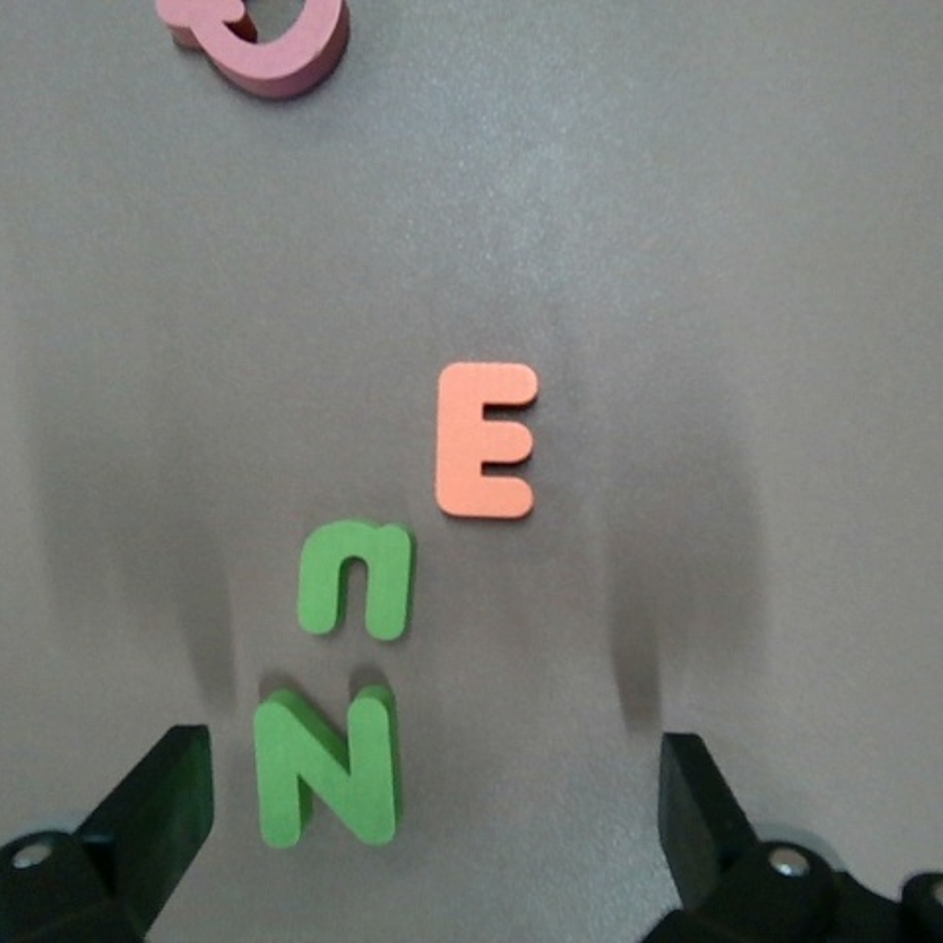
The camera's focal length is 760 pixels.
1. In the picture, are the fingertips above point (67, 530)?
no
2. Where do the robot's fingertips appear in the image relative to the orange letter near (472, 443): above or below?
below
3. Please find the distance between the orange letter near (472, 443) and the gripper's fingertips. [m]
0.071 meters
